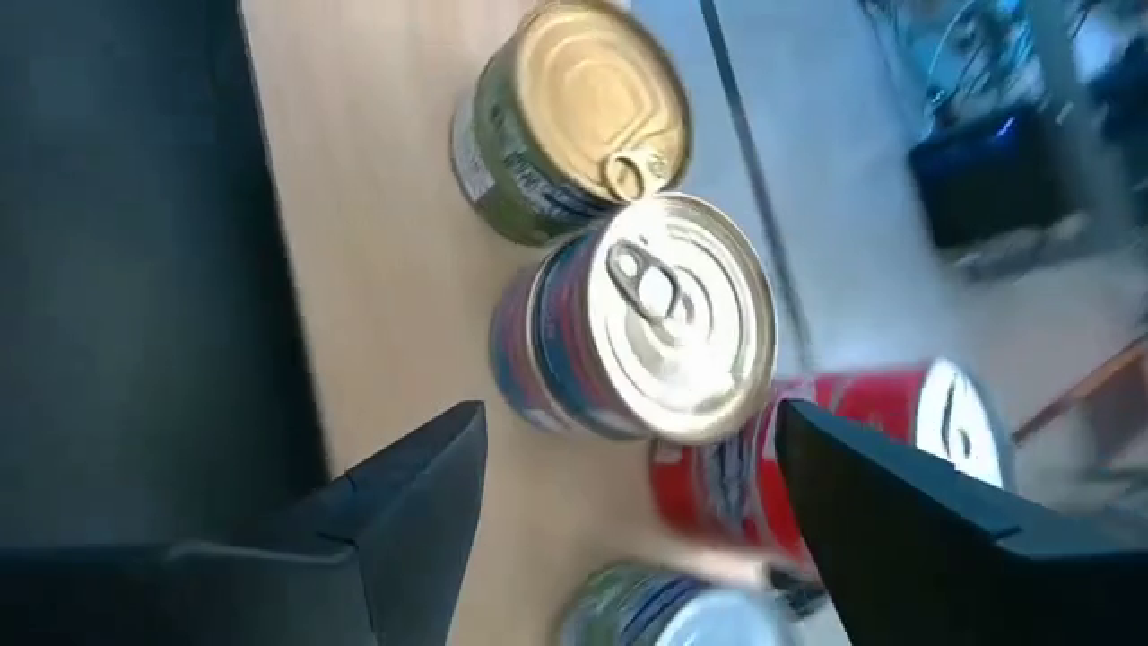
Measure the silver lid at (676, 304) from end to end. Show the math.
True span ≈ 8.7 cm
Edges: (633, 203), (731, 430)
Apparent span = √((731 - 633)² + (430 - 203)²) = 247 px
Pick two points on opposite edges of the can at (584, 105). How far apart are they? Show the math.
True span ≈ 10.3 cm
Edges: (453, 167), (671, 65)
Apparent span = √((671 - 453)² + (167 - 65)²) = 241 px
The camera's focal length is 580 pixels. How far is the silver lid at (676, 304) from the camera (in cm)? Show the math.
Depth = focal length × true span / apparent span = 580 × 8.7 / 247 = 20.4 cm
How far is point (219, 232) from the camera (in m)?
0.204
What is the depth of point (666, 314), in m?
0.203
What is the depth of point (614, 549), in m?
0.268
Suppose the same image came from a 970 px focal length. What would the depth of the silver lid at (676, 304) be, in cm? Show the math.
Depth = focal length × true span / apparent span = 970 × 8.7 / 247 = 34.2 cm
